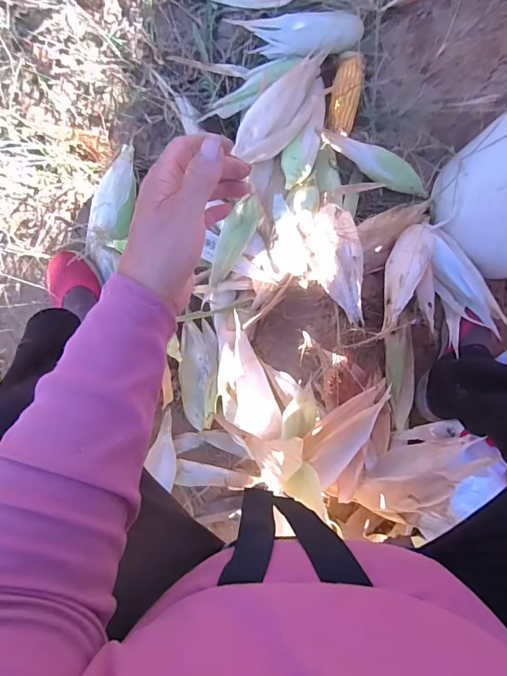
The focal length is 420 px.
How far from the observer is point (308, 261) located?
2.369ft

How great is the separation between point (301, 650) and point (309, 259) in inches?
22.73

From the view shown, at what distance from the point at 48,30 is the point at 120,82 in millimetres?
157

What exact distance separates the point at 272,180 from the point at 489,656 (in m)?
0.673

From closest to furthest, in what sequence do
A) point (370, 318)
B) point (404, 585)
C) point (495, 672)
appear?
point (495, 672), point (404, 585), point (370, 318)

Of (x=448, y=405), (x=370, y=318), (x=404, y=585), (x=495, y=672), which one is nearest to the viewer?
(x=495, y=672)

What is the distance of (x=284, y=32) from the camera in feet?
2.367

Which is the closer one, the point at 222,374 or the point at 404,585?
the point at 404,585

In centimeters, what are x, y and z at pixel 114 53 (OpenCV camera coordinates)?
(-24.1, -49.4, 71.3)

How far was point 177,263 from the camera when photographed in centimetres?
28.3

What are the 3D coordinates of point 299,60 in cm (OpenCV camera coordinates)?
(8.2, -49.0, 71.9)

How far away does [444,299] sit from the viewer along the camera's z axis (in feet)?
2.409

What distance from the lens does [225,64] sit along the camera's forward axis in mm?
716

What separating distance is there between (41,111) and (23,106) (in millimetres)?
33

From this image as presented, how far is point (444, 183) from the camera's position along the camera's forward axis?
0.732m

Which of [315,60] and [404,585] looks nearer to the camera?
[404,585]

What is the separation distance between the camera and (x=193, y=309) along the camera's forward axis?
29.32 inches

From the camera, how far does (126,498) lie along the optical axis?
29.9cm

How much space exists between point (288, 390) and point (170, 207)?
468mm

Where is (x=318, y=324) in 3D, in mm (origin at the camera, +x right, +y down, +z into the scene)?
(119, -25, 763)

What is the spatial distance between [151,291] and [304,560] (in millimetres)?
243

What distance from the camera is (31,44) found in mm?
715

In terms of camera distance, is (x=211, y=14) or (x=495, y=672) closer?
(x=495, y=672)
